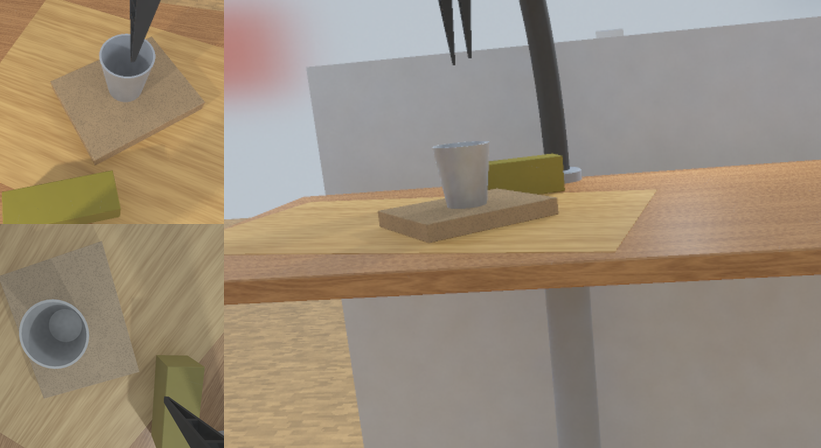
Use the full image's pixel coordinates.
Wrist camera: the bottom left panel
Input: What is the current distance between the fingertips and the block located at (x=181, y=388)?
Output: About 8.7in
